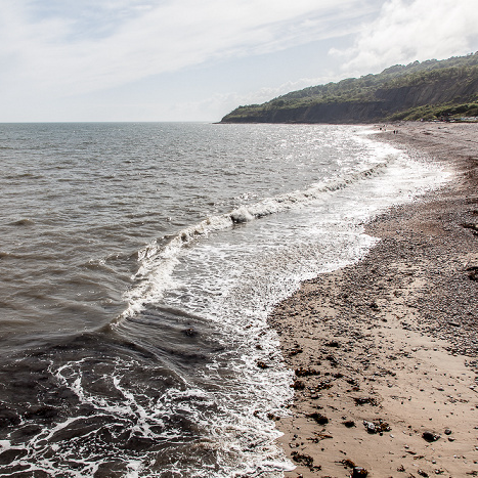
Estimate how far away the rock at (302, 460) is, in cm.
518.8
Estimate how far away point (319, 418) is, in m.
5.895
